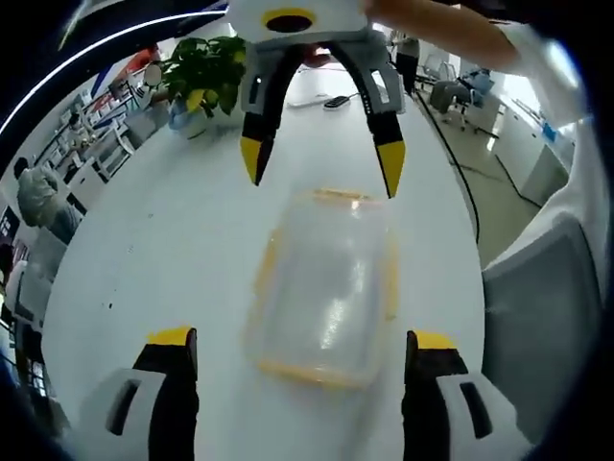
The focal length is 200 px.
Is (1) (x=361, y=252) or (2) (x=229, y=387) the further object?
(1) (x=361, y=252)

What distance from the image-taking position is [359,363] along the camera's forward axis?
0.177 metres

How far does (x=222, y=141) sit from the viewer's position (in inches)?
18.88

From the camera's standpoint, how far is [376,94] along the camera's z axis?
10.5 centimetres

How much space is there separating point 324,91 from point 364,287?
752 millimetres

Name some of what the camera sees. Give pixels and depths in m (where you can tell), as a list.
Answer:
- plant (203,75)
- white table (163,240): 0.303 m
- box (324,288): 0.229 m

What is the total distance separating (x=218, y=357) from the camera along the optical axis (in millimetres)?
191

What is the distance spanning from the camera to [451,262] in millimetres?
222

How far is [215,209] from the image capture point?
0.325m

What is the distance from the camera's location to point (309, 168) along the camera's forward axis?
13.97 inches

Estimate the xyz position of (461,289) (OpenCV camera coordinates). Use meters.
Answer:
(0.205, 0.068, 0.199)

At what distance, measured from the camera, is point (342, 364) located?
17.8 centimetres

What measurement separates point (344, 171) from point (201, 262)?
0.278 metres

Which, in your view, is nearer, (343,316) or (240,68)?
(343,316)

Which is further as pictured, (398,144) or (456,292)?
(456,292)

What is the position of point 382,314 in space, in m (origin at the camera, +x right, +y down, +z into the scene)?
(0.087, 0.086, 0.203)

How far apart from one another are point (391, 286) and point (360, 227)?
93mm

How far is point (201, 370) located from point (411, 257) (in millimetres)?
297
